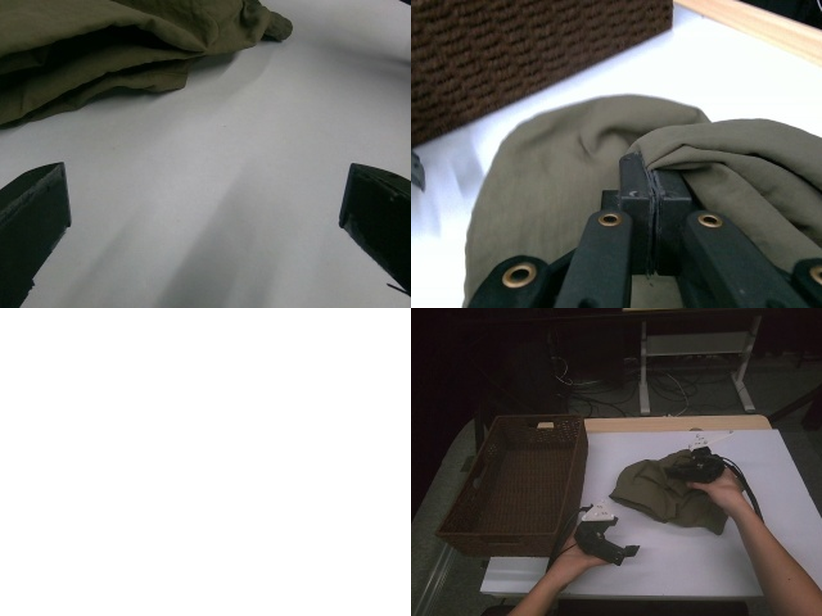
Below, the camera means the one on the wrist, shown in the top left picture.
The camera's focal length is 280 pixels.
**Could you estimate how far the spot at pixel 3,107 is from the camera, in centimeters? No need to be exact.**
About 14cm.

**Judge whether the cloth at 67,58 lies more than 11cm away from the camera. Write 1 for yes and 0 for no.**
1

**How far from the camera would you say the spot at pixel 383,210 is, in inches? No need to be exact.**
About 3in.

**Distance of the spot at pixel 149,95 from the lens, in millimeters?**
About 180mm.

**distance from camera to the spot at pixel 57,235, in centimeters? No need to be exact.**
About 7cm.

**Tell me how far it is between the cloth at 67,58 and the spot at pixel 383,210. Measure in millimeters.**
About 176mm.

